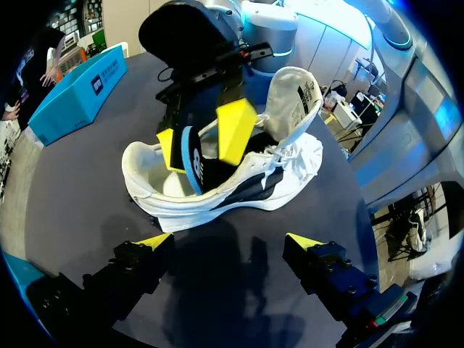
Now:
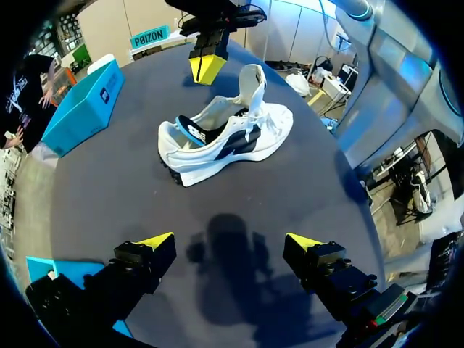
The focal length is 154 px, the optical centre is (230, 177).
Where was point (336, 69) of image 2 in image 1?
[350, 95]
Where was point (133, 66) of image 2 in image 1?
[142, 57]
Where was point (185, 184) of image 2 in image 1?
[164, 230]
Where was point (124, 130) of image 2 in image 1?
[107, 132]
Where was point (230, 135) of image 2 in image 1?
[241, 183]
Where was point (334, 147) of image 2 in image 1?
[358, 195]
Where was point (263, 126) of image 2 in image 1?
[288, 166]
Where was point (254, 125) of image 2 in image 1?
[278, 166]
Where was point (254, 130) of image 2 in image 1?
[275, 171]
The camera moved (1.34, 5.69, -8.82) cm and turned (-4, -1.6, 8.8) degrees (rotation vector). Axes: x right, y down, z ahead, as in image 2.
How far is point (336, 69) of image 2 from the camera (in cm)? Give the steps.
In image 1: (350, 95)
Lens distortion: too large to triangulate
Depth by eye ≈ 156.5 cm
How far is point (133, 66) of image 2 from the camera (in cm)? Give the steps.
In image 1: (142, 57)
Lens distortion: too large to triangulate
Depth by eye ≈ 57.5 cm
